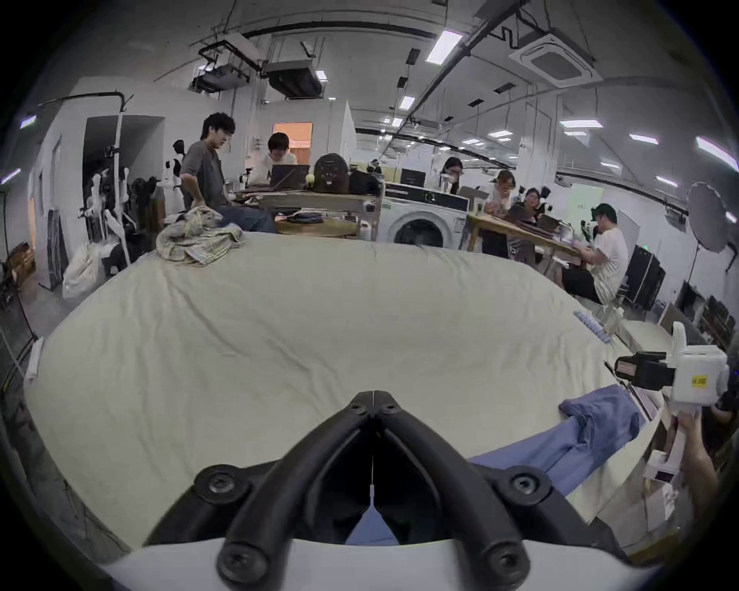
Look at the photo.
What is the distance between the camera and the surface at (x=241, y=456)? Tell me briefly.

Depth: 19.9 centimetres.

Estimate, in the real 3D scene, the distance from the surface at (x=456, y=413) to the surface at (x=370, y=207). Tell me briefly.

Straight line: 132.2 centimetres.

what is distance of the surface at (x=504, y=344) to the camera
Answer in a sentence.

I'd estimate 36.2 centimetres.

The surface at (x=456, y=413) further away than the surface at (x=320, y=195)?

no

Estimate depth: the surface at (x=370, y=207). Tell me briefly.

Estimated at 134.8 centimetres.

